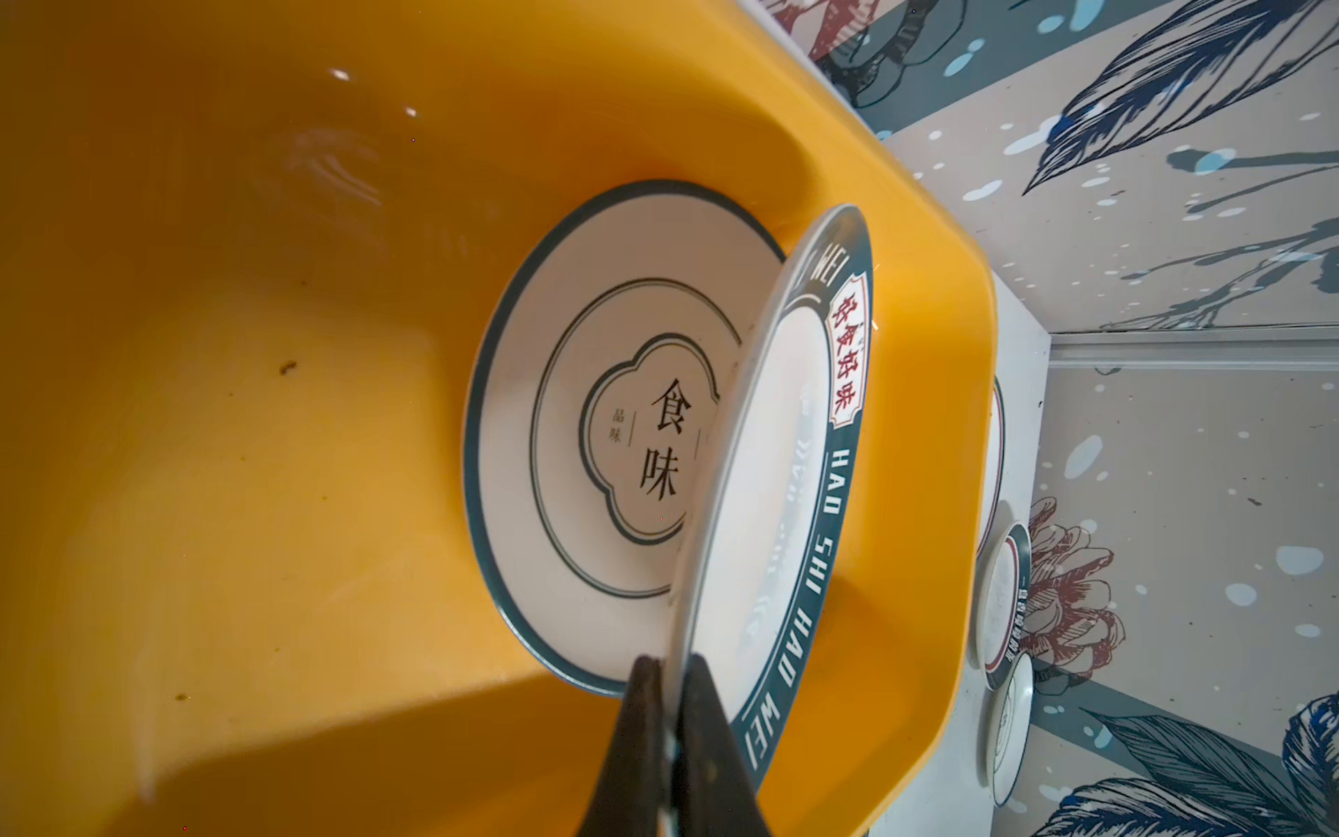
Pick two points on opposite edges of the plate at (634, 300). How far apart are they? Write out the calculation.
Real size ~ 15.0 cm
Edges: (529, 648), (667, 181)
Apparent size = sqrt((667 - 529)**2 + (648 - 181)**2) = 487 px
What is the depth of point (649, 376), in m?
0.18
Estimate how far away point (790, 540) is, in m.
0.18
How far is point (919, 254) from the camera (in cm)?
22.8
